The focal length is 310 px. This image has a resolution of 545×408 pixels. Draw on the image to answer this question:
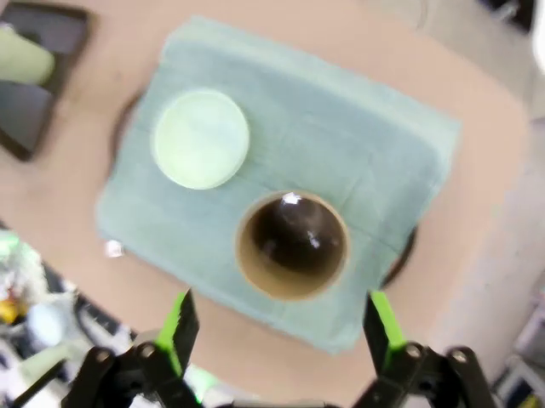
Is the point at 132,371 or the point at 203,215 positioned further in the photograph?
the point at 203,215

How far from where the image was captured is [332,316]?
38.2 centimetres

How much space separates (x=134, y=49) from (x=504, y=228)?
1514 millimetres

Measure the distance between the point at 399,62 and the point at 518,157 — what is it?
0.22 m

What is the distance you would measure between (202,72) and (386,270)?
34.0cm

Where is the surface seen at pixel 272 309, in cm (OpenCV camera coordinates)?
(-0.6, 12.9, 39.1)

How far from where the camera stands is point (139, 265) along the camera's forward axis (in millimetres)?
425

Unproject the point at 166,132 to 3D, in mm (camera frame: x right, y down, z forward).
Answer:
(-130, -94, 342)

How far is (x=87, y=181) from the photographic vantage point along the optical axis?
16.37 inches

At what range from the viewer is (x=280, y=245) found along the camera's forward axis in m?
0.34

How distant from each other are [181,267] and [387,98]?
34.6 centimetres

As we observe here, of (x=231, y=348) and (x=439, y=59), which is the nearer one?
(x=439, y=59)

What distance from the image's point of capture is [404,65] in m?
0.35

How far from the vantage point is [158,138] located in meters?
0.34

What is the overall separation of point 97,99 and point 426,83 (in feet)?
1.55

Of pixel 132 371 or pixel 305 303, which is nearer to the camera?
pixel 132 371

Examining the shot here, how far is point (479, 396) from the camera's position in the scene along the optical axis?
67 millimetres

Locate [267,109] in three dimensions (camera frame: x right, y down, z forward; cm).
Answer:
(-1.1, -12.5, 36.3)

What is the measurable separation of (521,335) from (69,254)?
1.94 meters

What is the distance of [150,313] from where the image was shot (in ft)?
1.43

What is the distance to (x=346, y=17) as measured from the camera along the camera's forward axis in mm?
345

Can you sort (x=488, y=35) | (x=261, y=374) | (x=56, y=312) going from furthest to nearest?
(x=488, y=35), (x=56, y=312), (x=261, y=374)

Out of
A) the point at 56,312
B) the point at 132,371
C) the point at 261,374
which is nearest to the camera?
the point at 132,371
